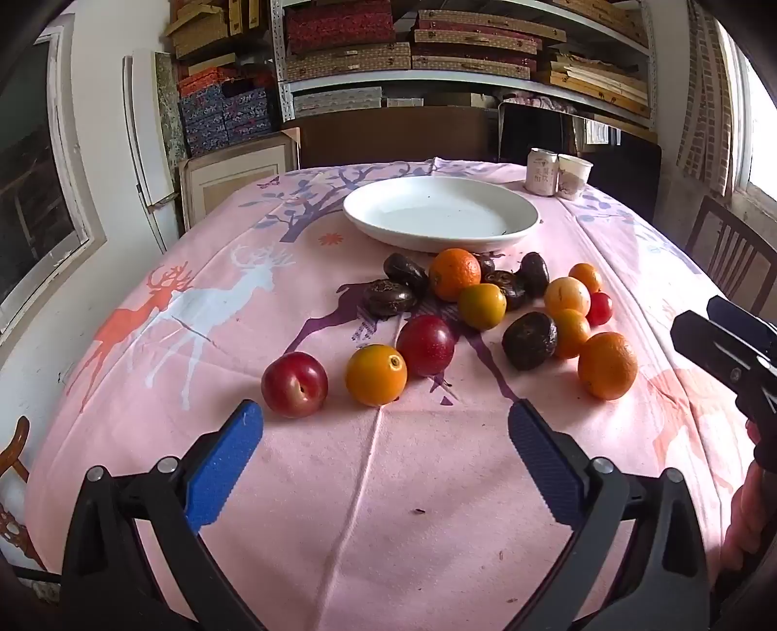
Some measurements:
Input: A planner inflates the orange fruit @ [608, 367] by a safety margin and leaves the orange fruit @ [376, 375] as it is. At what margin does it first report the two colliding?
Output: roughly 11.4 centimeters
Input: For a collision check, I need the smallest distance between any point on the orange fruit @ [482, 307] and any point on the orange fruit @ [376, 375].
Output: roughly 7.0 centimeters
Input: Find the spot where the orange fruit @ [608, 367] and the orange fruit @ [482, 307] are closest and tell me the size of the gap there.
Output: roughly 6.5 centimeters
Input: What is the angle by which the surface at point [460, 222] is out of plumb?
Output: roughly 89°
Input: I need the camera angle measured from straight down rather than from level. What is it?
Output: roughly 50°
